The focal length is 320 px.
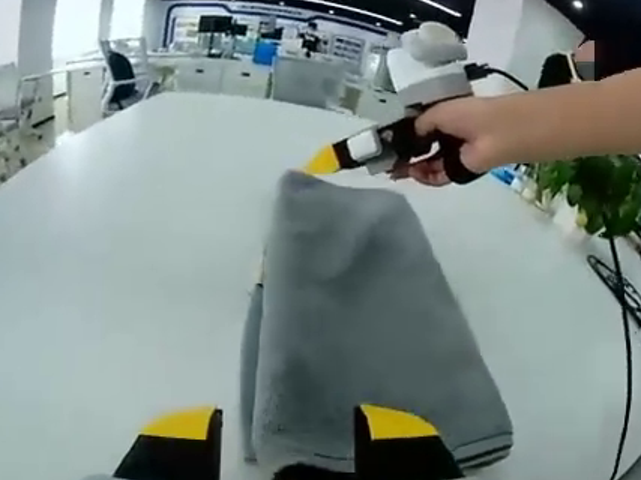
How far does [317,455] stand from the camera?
13.2 centimetres

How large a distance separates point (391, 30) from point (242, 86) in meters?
4.49

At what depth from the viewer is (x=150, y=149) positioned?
46.2 cm

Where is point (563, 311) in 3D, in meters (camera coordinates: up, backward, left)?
(-0.093, -0.350, -0.353)

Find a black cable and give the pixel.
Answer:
(628, 350)

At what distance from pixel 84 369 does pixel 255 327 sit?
0.415ft

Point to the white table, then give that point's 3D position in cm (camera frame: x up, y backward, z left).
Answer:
[87,275], at (-2.6, -21.4, 19.5)

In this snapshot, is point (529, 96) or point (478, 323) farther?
point (478, 323)

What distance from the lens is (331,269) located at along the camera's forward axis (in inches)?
10.91

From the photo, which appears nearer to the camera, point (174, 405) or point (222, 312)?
point (174, 405)

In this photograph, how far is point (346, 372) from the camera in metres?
0.19

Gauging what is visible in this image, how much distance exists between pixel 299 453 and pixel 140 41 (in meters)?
3.04

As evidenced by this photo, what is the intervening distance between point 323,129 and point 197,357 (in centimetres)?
70.2

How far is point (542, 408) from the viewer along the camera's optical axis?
20.4 cm

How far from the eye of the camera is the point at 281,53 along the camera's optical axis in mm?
2914

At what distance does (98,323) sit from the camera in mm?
182

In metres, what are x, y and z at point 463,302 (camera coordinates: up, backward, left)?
(-0.063, -0.308, -0.151)

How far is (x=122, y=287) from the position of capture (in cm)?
21.7

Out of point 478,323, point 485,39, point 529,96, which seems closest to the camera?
point 529,96

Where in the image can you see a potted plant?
(605, 185)

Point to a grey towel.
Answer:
(358,318)
